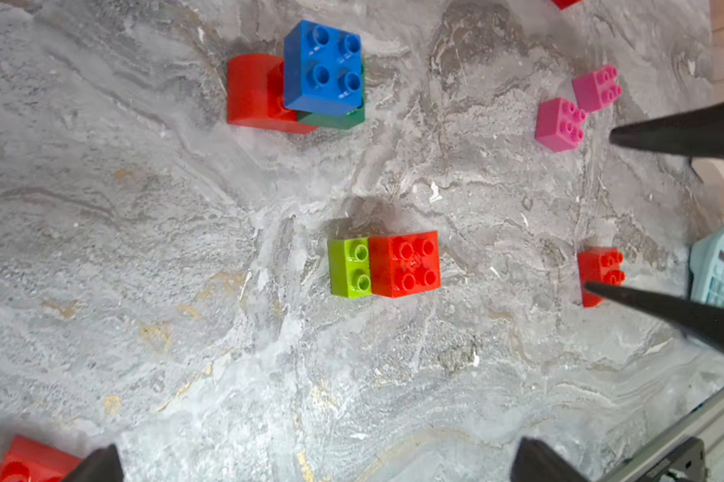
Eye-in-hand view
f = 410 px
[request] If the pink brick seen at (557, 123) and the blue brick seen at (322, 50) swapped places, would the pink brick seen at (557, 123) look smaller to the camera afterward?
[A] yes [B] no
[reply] [B]
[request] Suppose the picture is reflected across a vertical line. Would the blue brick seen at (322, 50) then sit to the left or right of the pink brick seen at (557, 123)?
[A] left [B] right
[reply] [B]
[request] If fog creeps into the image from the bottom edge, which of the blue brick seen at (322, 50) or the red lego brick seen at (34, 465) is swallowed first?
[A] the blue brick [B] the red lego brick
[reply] [B]
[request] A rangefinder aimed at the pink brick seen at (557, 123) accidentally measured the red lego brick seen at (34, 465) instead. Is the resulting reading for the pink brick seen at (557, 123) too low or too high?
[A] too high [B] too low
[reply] [B]
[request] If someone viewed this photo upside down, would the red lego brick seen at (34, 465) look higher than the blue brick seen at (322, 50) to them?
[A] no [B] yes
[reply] [B]
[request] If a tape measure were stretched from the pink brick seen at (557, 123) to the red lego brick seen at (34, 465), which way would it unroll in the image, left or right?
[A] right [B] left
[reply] [B]
